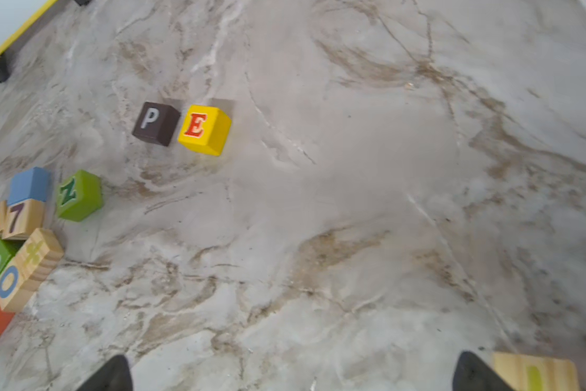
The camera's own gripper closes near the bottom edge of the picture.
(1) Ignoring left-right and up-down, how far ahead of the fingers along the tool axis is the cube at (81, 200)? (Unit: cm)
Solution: 18.0 cm
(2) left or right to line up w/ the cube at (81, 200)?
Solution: left
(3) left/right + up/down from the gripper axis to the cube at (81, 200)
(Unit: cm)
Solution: left 17.2 cm, down 5.9 cm
